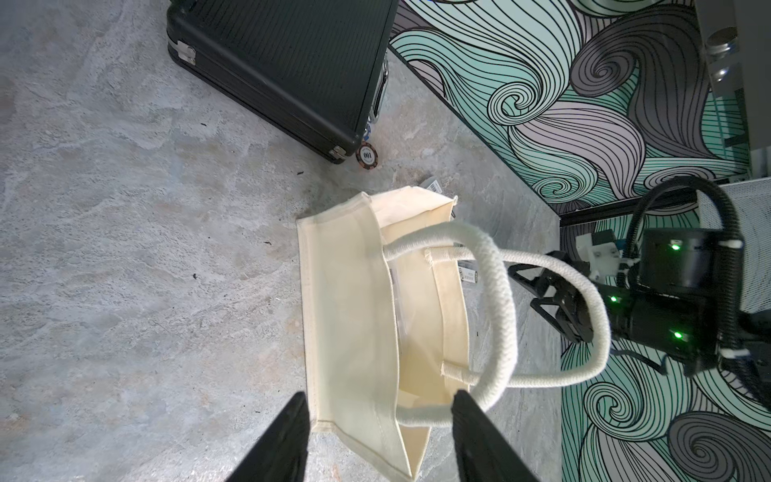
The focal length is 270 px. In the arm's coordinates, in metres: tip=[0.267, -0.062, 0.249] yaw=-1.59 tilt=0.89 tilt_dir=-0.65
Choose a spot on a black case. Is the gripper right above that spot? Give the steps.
Black case: at (293, 56)
Going straight down, the gripper lands at: (246, 338)
Error right in the image: about 0.010 m
Error up in the image: about 0.291 m
Image right, in the arm's axes = (cos(yaw), sin(yaw)) = (cos(-1.59), sin(-1.59)) = (-0.019, -1.000)
Image up, in the arm's axes = (-sin(yaw), cos(yaw)) = (1.000, -0.019)
Move = error right * image right + error up * image up = 0.010 * (-0.019, -1.000) + 0.291 * (1.000, -0.019) = (0.291, -0.016) m
New position = tip + move = (0.267, -0.062) + (0.291, -0.016) = (0.558, -0.078) m
Distance to move = sqrt(0.291^2 + (-0.016)^2) = 0.291 m
Lined up (within 0.02 m)? 0.291 >= 0.02, so no
